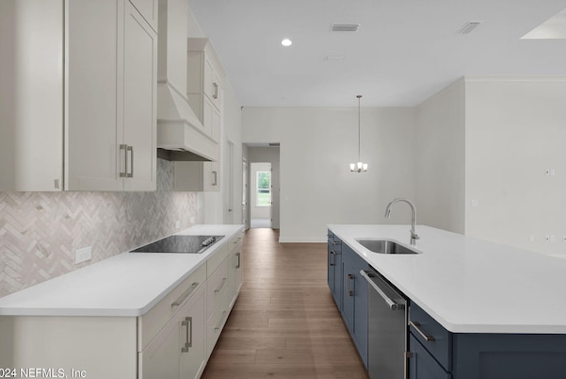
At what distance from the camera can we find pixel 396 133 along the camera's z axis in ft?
24.7

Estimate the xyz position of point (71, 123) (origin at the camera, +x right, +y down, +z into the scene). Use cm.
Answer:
(-80, -25, 112)

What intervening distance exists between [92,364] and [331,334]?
81.4 inches

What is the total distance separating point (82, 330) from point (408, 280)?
1.39m

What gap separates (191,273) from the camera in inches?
64.9

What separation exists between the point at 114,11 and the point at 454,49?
4592mm

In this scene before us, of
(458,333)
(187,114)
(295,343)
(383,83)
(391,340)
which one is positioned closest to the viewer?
(458,333)

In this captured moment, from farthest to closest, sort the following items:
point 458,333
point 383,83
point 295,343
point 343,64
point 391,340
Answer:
point 383,83 > point 343,64 > point 295,343 > point 391,340 > point 458,333

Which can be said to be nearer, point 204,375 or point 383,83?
point 204,375

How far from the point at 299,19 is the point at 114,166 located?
10.0ft

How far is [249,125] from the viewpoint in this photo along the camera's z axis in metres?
7.49

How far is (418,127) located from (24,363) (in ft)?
26.0

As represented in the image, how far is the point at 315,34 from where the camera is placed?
153 inches

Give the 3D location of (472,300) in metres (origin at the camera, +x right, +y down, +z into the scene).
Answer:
(0.75, 0.44, 1.17)

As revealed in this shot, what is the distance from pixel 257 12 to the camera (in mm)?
3418

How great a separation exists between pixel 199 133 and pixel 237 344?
1.77 meters

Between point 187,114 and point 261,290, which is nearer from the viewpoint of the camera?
point 187,114

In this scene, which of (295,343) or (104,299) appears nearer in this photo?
(104,299)

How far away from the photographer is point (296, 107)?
746cm

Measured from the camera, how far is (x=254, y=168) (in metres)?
12.4

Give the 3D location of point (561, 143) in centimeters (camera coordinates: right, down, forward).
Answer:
(507, -83, 535)

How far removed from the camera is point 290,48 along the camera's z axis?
430 centimetres

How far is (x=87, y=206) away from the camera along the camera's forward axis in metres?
1.69
